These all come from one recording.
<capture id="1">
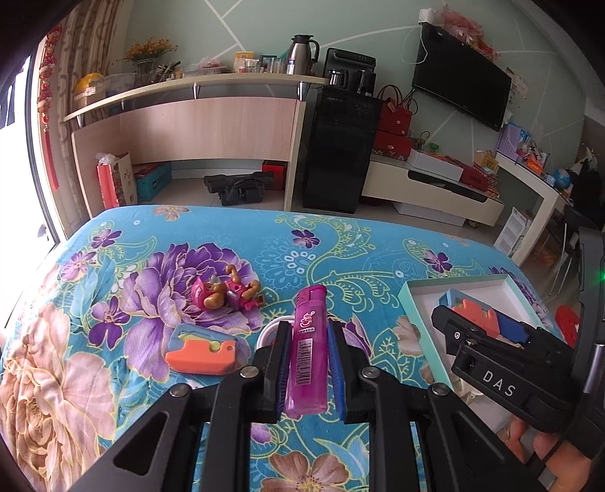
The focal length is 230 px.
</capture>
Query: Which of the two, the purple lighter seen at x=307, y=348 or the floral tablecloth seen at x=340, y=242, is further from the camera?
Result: Probably the floral tablecloth.
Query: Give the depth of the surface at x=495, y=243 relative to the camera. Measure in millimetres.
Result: About 1462 millimetres.
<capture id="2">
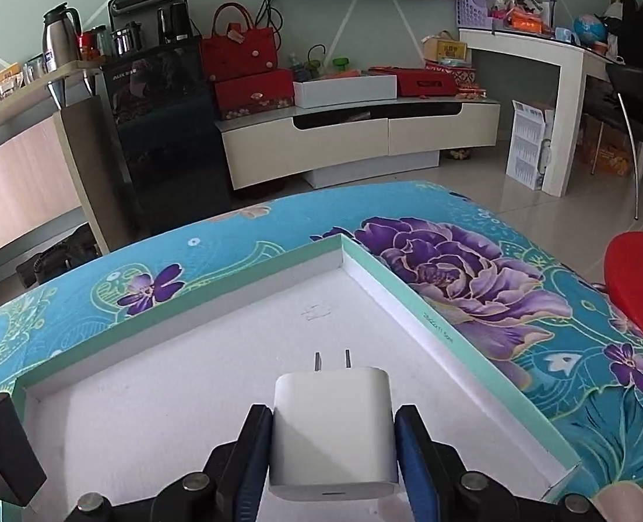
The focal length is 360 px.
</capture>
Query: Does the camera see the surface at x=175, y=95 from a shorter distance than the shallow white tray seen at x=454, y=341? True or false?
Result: False.
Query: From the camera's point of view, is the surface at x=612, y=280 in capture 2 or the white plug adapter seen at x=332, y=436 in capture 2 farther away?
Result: The surface at x=612, y=280 in capture 2, it's more distant.
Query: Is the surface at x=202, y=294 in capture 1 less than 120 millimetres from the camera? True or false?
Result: False.
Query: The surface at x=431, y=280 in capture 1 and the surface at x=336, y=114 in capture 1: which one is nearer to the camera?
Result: Closer: the surface at x=431, y=280 in capture 1
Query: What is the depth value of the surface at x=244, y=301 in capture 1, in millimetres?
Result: I'd estimate 251 millimetres.
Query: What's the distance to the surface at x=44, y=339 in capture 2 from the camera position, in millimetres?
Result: Approximately 259 millimetres.
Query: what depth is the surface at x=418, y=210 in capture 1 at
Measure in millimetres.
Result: The camera is 1465 millimetres from the surface at x=418, y=210 in capture 1.
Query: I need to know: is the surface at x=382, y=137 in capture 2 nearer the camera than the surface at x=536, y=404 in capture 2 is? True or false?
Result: False.
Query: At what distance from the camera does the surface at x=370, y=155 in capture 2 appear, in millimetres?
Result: That's 1425 millimetres.
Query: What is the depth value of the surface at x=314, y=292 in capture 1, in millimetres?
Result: That's 141 millimetres.
